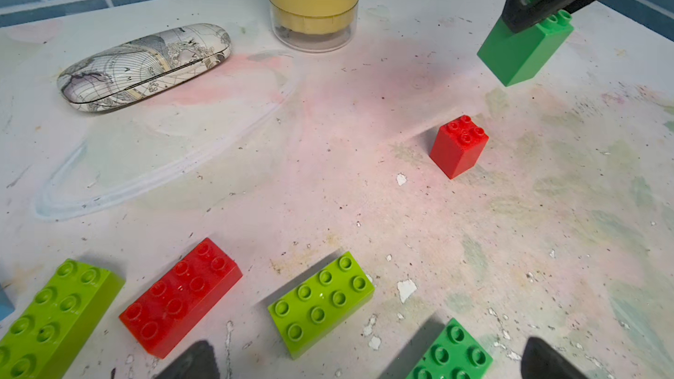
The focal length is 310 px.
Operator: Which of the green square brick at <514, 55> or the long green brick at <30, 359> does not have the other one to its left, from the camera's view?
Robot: the long green brick
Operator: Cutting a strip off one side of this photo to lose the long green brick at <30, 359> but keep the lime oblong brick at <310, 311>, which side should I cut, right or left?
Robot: left
